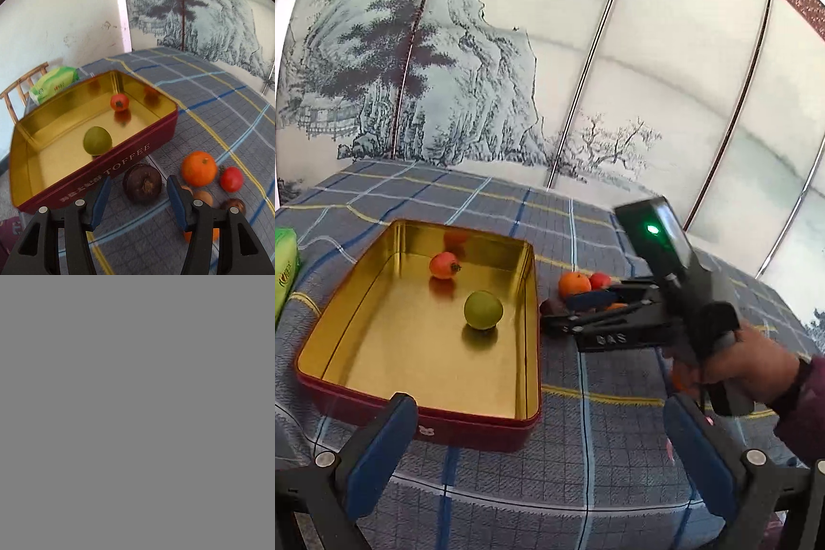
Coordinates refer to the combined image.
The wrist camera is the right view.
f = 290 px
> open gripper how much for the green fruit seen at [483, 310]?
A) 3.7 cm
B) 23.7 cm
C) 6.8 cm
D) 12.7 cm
A) 3.7 cm
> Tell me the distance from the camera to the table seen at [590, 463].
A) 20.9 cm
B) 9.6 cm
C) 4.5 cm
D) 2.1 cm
A) 20.9 cm
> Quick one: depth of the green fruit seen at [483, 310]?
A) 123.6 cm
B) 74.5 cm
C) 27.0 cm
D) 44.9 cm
C) 27.0 cm
